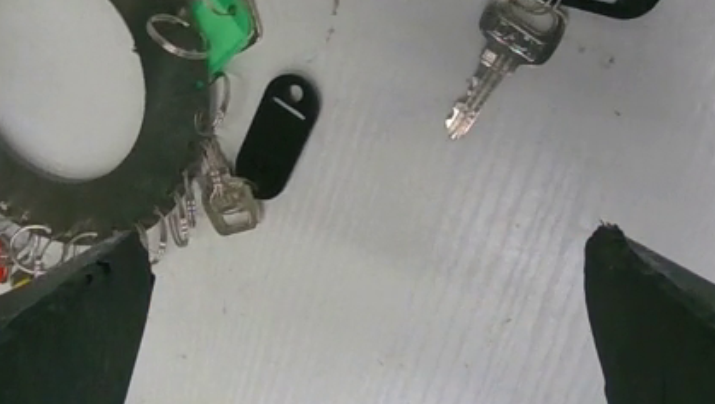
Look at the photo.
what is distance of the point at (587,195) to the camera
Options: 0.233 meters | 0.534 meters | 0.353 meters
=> 0.233 meters
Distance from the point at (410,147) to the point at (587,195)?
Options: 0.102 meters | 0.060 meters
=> 0.060 meters
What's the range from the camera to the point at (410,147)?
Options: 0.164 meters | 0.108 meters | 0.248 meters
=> 0.248 meters
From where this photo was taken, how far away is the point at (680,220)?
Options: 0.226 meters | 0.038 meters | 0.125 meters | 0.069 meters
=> 0.226 meters
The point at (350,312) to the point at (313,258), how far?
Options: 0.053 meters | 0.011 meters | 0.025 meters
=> 0.025 meters
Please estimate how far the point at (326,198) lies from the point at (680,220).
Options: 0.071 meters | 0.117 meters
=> 0.117 meters
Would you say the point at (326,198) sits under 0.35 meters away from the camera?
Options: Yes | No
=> Yes
